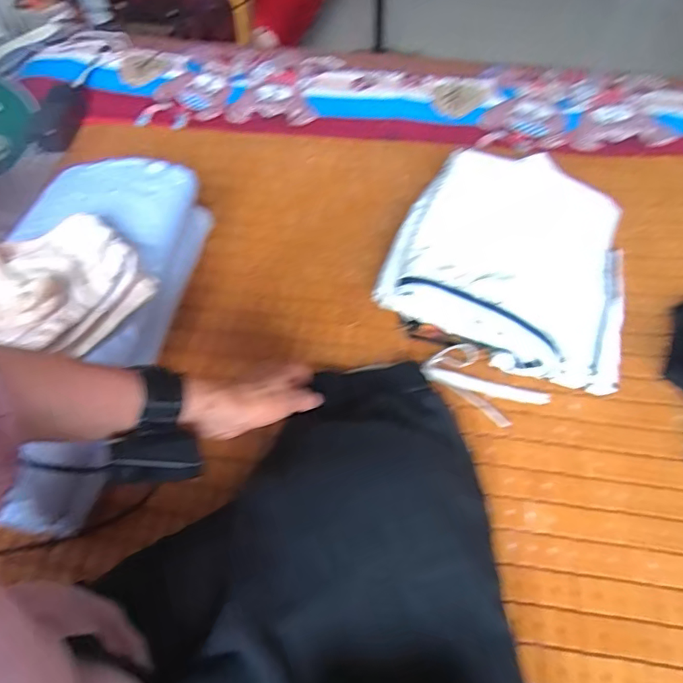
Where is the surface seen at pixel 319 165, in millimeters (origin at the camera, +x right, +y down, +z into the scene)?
(-37, -300, 891)

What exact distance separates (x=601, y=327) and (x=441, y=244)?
8.96 inches

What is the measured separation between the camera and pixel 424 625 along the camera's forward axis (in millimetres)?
407

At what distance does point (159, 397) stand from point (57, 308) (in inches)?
8.37

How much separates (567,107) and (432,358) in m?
0.61

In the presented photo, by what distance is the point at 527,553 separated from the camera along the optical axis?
546 mm

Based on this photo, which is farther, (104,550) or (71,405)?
(104,550)

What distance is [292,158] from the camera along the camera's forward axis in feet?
2.95

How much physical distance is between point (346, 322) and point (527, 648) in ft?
1.38

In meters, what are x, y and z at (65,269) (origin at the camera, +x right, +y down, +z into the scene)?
(-0.308, -0.080, 0.583)

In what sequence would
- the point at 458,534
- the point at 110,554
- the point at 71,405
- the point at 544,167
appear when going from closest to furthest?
the point at 71,405, the point at 458,534, the point at 110,554, the point at 544,167

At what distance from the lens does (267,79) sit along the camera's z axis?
40.59 inches

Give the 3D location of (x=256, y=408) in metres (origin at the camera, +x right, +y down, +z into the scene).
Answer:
(-0.076, 0.061, 0.473)

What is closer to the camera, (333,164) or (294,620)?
(294,620)

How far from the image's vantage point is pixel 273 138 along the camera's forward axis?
3.064 feet

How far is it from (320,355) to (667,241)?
54.5cm

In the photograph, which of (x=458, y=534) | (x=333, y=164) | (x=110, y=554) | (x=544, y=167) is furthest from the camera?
(x=333, y=164)

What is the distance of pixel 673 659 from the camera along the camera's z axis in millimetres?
498

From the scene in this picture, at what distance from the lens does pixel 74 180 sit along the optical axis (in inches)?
28.20

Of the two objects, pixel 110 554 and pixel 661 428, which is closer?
pixel 110 554

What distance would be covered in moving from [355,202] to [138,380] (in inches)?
20.80

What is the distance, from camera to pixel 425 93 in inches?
38.47

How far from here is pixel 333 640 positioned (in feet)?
1.27
